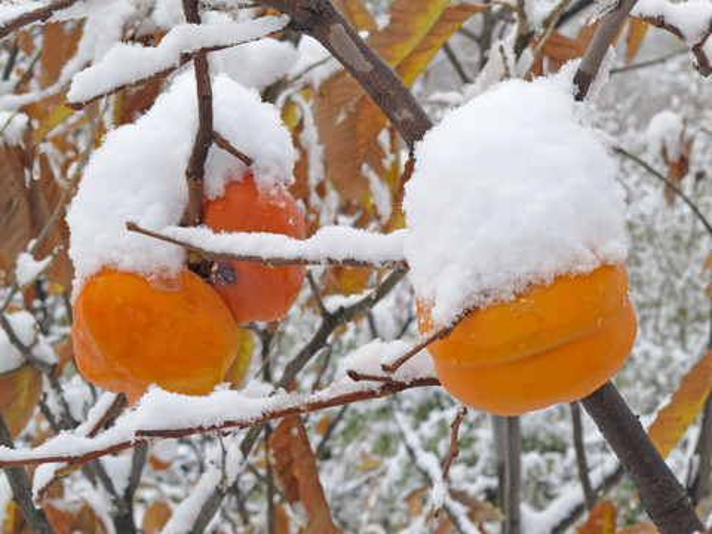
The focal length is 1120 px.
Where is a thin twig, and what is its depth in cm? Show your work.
Position in the image: (263, 260)
Edge pixels: (126, 227), (405, 266)
Apparent span = √((405 - 126)² + (266 - 227)²) = 282 px
True span ≈ 10.4 cm
Distance = focal length × true span / apparent span = 1120 × 10.4 / 282 = 41.3 cm
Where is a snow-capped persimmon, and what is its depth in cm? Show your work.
Position in the image: (539, 344)
Edge pixels: (439, 378), (634, 312)
Apparent span = √((634 - 439)² + (378 - 312)²) = 206 px
True span ≈ 7.0 cm
Distance = focal length × true span / apparent span = 1120 × 7.0 / 206 = 38.1 cm
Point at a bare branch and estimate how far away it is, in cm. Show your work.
Position in the image: (453, 447)
Edge pixels: (436, 516), (462, 405)
Apparent span = √((462 - 436)² + (516 - 405)²) = 114 px
True span ≈ 4.3 cm
Distance = focal length × true span / apparent span = 1120 × 4.3 / 114 = 42.2 cm
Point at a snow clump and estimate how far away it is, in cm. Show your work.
Position in the image: (511, 199)
Edge pixels: (422, 300), (588, 110)
Apparent span = √((588 - 422)² + (300 - 110)²) = 252 px
True span ≈ 8.7 cm
Distance = focal length × true span / apparent span = 1120 × 8.7 / 252 = 38.7 cm
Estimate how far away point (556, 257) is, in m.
0.376
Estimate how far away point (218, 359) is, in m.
0.463
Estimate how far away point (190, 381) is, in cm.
45.5
